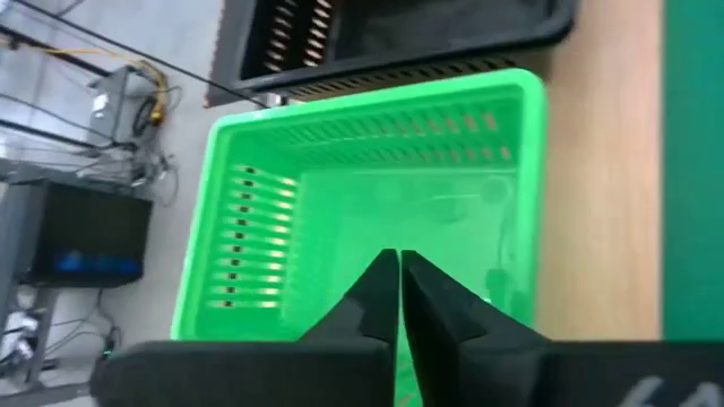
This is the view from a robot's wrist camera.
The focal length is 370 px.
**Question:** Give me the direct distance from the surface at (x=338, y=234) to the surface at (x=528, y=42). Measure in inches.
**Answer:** 4.9 inches.

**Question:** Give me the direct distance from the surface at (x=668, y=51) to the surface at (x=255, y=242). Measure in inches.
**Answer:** 8.8 inches.

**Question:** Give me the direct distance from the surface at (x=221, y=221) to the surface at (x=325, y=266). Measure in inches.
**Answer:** 2.3 inches.

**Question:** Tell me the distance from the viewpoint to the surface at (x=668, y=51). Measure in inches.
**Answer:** 6.9 inches.

